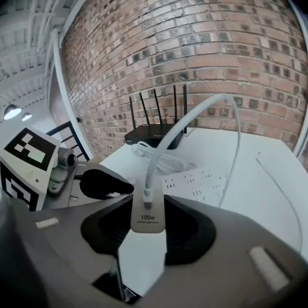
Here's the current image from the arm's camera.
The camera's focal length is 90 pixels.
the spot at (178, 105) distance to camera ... 43.9 cm.
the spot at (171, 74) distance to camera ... 35.9 cm.
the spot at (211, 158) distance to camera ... 25.0 cm.
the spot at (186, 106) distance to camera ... 32.0 cm.
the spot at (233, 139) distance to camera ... 30.8 cm.
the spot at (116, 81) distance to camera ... 51.5 cm.
